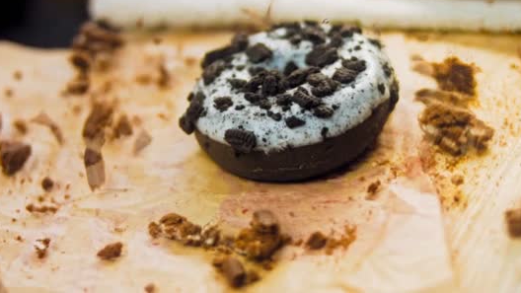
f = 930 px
### Along the viewing direction, how far away is the chocolate crumb at (x=519, y=220), in cm? A rough figure will do.
approximately 30 cm

### the depth at the white frosting, in cm? A rough figure will do.
approximately 33 cm

### From this vantage point, how far off is the donut at (x=292, y=101), in cm? A rough figure will do.
approximately 34 cm

### Which sits closer to the camera, the brown crumb at (x=455, y=128) or the spot at pixel (x=7, y=123), in this frame?
the brown crumb at (x=455, y=128)

